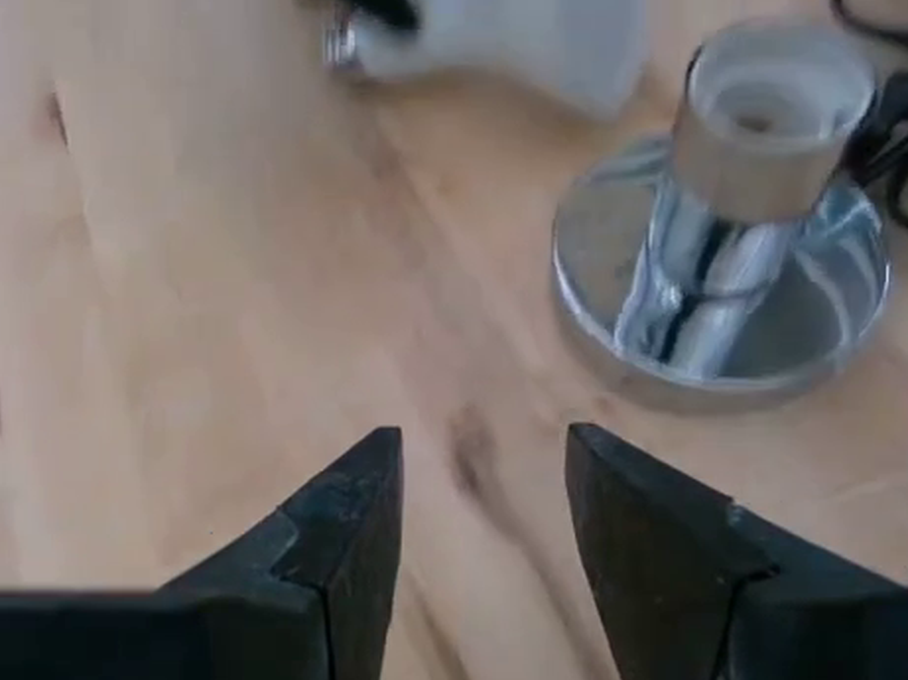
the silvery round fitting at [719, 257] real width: 98mm
